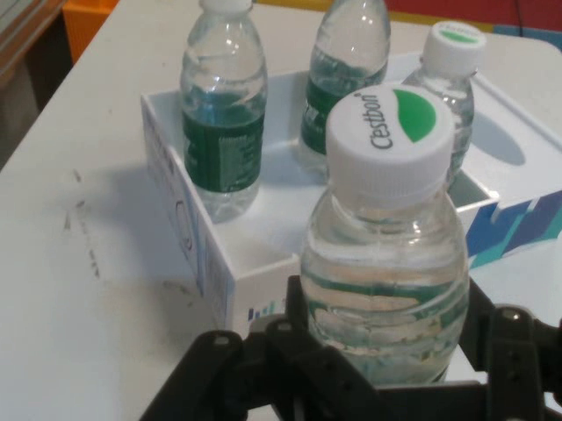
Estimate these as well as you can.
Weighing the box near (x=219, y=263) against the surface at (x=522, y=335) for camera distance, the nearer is the surface at (x=522, y=335).
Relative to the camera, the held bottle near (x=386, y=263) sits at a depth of 14.5cm.
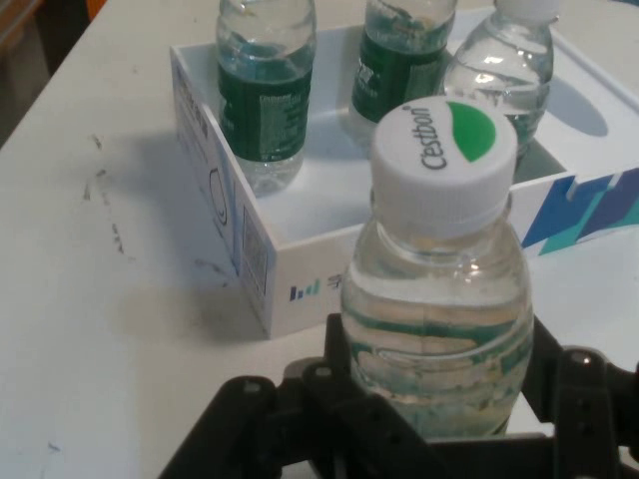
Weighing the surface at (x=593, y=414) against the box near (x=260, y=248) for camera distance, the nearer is the surface at (x=593, y=414).
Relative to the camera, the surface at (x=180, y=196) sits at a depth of 42.4cm.
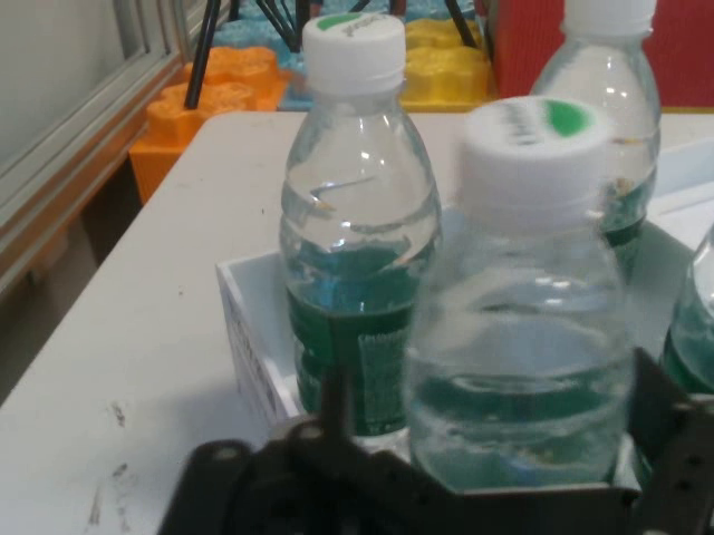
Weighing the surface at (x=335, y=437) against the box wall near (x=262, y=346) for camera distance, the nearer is the surface at (x=335, y=437).
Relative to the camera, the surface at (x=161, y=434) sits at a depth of 32.0cm.
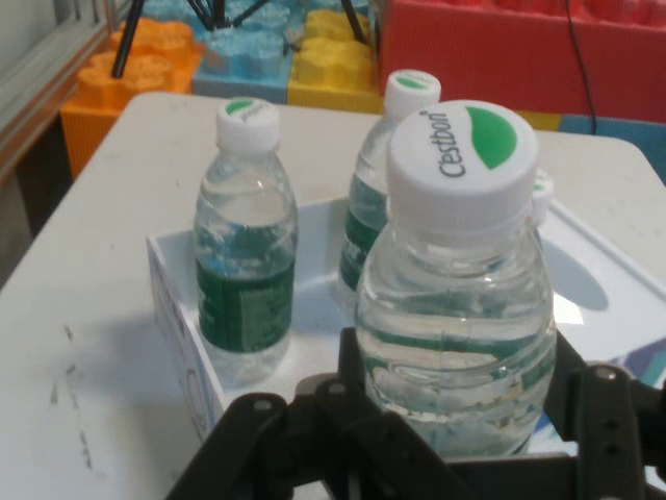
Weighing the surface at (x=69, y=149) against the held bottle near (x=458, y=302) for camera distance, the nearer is the held bottle near (x=458, y=302).
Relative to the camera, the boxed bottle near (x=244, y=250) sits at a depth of 34.5cm.
